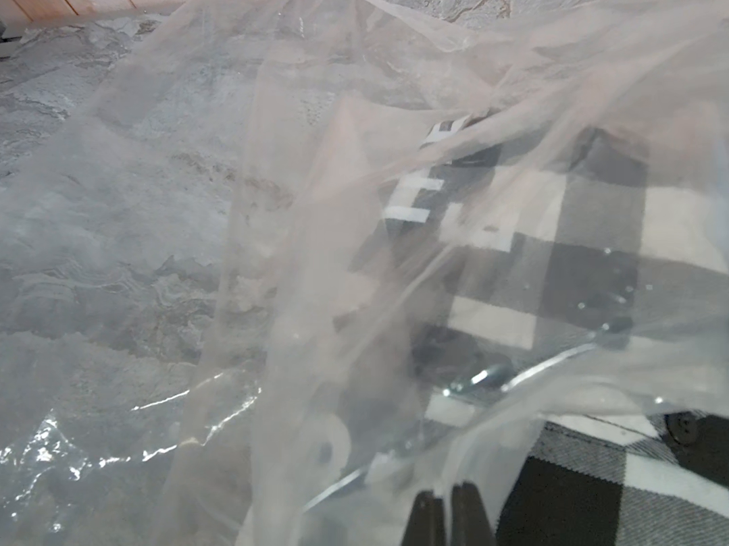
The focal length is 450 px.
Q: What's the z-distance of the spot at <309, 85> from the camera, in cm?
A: 38.4 cm
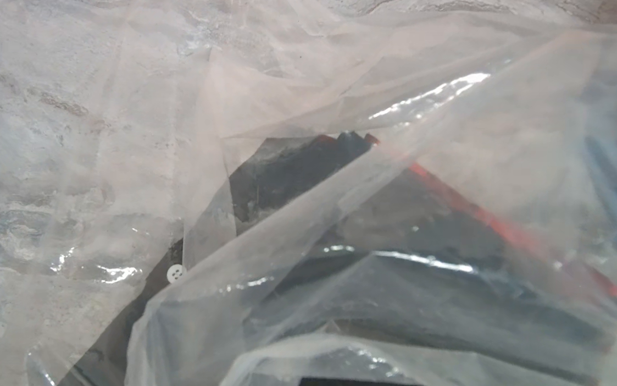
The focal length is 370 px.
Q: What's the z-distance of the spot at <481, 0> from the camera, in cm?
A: 41.2 cm
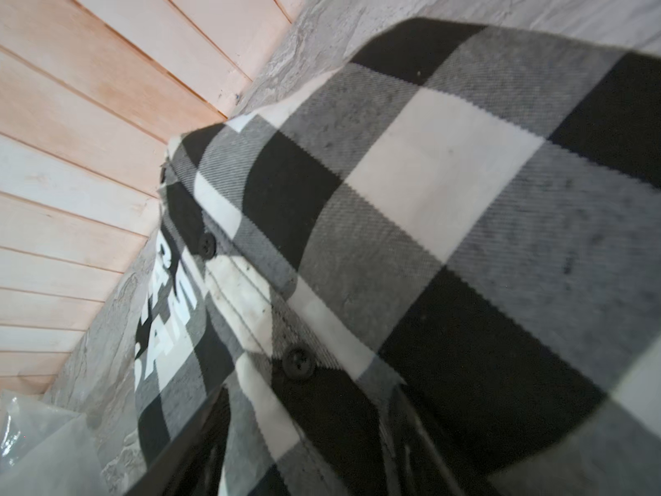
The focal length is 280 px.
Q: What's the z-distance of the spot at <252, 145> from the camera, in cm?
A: 12.7 cm
